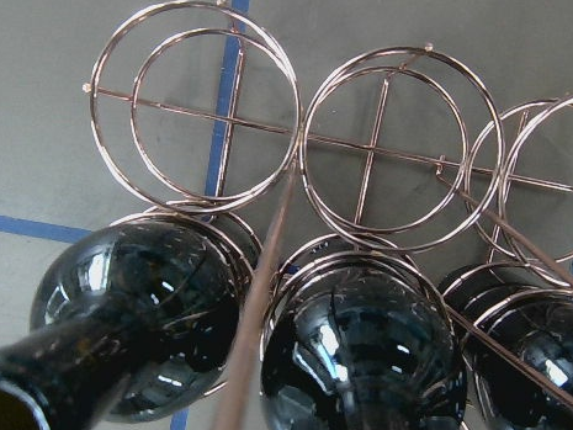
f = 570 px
As far as I can tell, the spot at column 431, row 181 is 34.9 centimetres from the camera.
The depth of the spot at column 398, row 21 is 33.7 centimetres.
Of the spot at column 287, row 414 and the spot at column 386, row 178, the more remote from the camera is the spot at column 386, row 178.
For the spot at column 364, row 272 versus the spot at column 263, row 128, the deeper object is the spot at column 263, row 128.
The distance from the camera to the spot at column 187, row 173 comes out to 35.7 centimetres.
